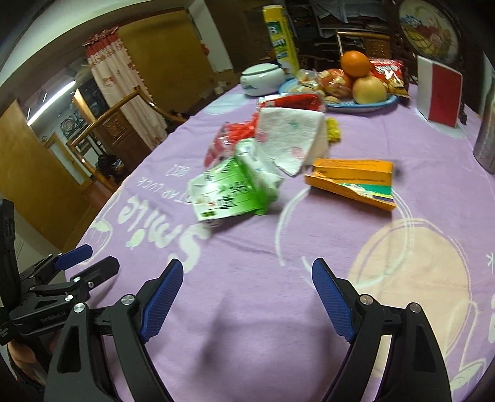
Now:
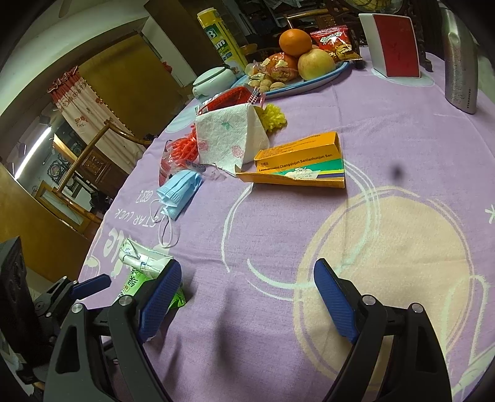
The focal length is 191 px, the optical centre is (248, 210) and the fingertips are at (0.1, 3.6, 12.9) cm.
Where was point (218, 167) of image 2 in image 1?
[274, 162]
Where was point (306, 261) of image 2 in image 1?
[356, 266]
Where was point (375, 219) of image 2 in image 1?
[410, 242]
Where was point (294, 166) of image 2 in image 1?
[350, 182]
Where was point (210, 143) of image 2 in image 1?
[269, 137]
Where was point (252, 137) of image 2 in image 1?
[315, 144]
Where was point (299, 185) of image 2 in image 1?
[355, 199]
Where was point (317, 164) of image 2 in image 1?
[371, 185]
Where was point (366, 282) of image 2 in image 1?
[399, 290]
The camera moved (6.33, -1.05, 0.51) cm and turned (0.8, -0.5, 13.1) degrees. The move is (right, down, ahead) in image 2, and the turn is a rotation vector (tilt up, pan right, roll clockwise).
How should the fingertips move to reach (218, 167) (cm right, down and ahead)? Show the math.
Match in image 1: (274, 162)
Lens distortion: small
Without the rotation = (274, 162) rotated by (-0.8, 0.5, -13.1) degrees = (264, 160)
Disparity in x = 264 − 218 = 46 px
Pixels from centre = 264 − 248 = 16 px
Depth = (focal length × move right − pixels from centre × move ahead) ÷ disparity = (191 × 6.33 − 16 × 0.51) ÷ 46 = (1209.03 − 8.16) ÷ 46 = 1200.87 ÷ 46 = 26.1 cm
Right of the camera ≈ -4.2 cm
Down from the camera ≈ -6.0 cm
From the fingertips = (right, down, depth) − fingertips = (-4.2, -6.0, 26.1) − (0.1, 3.6, 12.9) = (-4.3, -9.6, 13.2) cm
Between the fingers? no
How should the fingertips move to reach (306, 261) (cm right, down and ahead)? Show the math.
Match in image 1: (356, 266)
Lens distortion: too large to triangulate
Depth ≈ 14.2 cm
Right of the camera ≈ 4.6 cm
Down from the camera ≈ 4.0 cm
From the fingertips = (right, down, depth) − fingertips = (4.6, 4.0, 14.2) − (0.1, 3.6, 12.9) = (4.5, 0.4, 1.3) cm
Between the fingers? maybe
